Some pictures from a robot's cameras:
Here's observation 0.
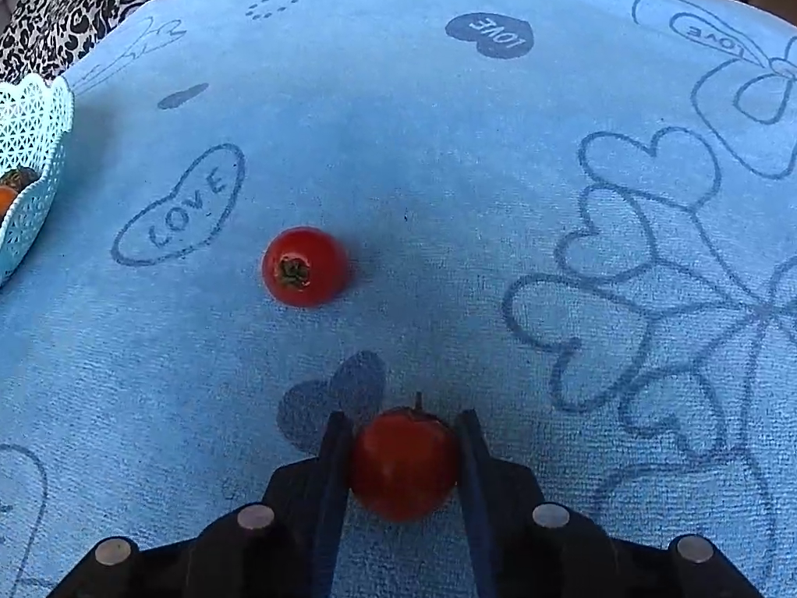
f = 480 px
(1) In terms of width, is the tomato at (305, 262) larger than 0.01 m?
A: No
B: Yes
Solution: B
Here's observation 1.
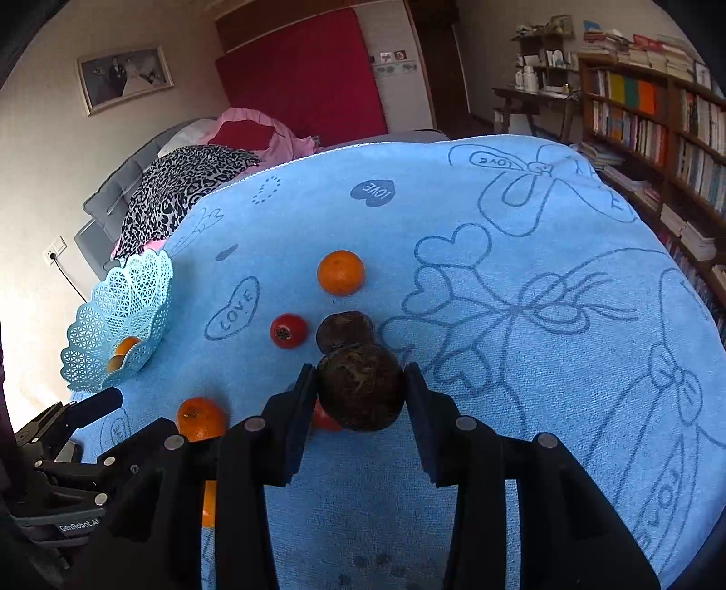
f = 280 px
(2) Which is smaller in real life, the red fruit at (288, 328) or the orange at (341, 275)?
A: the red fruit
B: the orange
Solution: A
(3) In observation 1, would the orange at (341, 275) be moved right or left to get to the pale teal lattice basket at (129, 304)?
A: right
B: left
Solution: B
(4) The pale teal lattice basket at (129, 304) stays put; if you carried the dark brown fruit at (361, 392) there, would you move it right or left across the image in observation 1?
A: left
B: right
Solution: A
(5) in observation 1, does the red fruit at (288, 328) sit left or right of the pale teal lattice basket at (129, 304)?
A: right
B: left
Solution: A
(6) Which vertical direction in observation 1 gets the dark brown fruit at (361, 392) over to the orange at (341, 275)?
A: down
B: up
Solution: B
